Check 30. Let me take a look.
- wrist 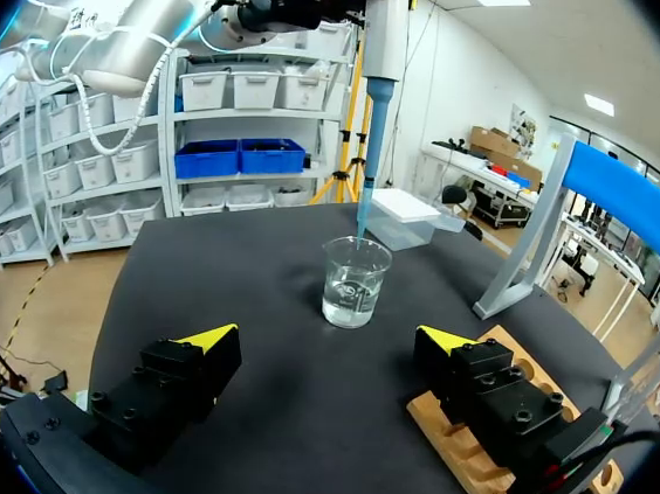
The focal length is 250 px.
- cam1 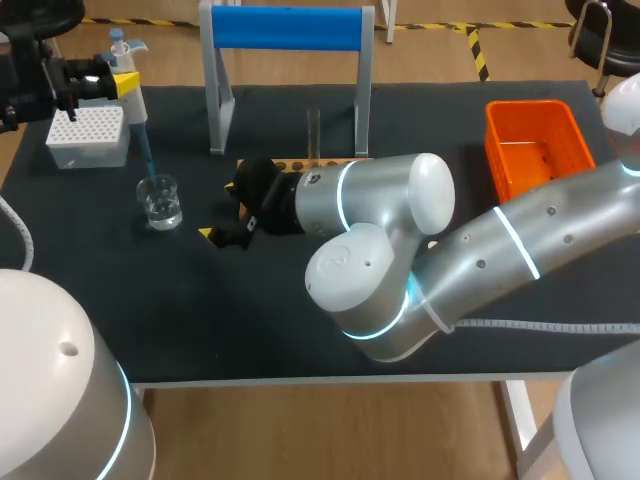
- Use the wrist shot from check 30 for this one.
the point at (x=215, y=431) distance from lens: 0.14 m.
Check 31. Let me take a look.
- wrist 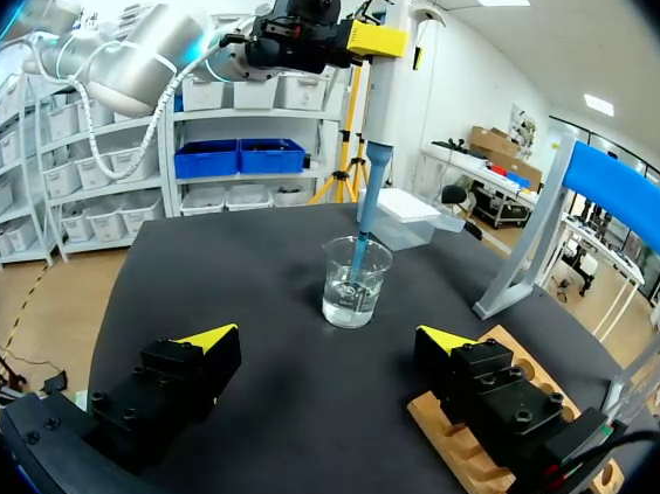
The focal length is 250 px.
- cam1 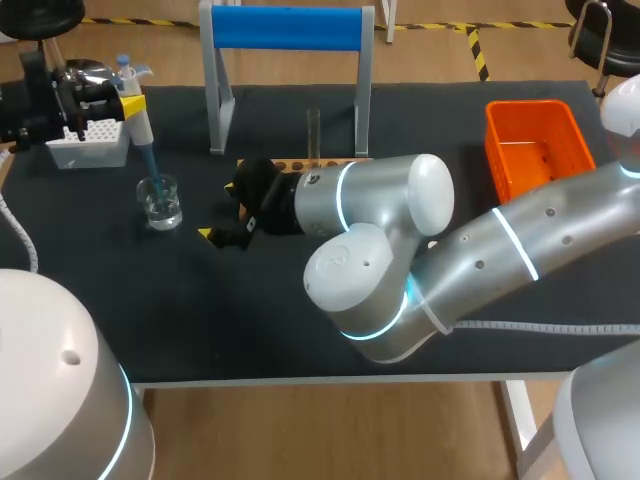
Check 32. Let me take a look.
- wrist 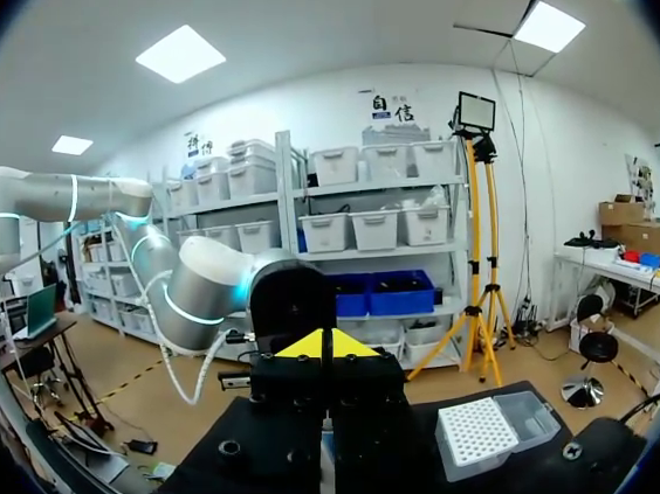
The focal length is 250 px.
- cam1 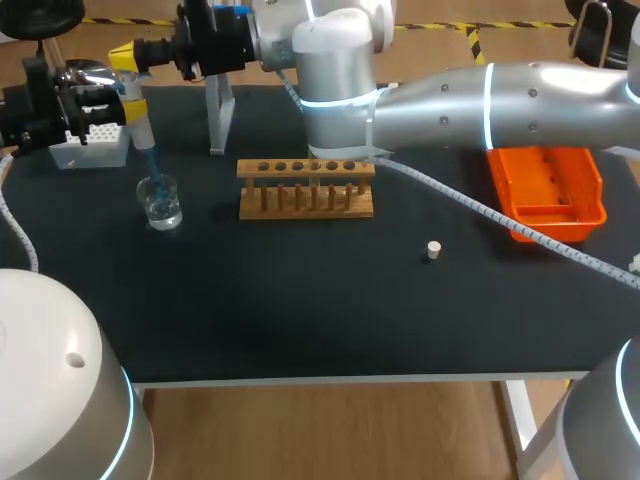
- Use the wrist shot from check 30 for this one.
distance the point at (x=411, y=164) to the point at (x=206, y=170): 2.13 m.
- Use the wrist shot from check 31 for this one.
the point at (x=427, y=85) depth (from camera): 2.12 m.
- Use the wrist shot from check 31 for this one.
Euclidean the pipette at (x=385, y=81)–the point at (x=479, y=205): 3.32 m.
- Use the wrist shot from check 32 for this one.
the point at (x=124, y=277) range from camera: 2.11 m.
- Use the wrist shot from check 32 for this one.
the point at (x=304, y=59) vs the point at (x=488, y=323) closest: The point at (x=488, y=323).
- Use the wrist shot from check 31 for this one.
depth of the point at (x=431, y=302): 0.31 m.
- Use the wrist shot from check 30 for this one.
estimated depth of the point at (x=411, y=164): 2.57 m.
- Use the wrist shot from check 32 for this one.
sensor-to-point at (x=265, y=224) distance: 1.67 m.
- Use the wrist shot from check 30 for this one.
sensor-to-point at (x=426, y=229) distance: 0.42 m.
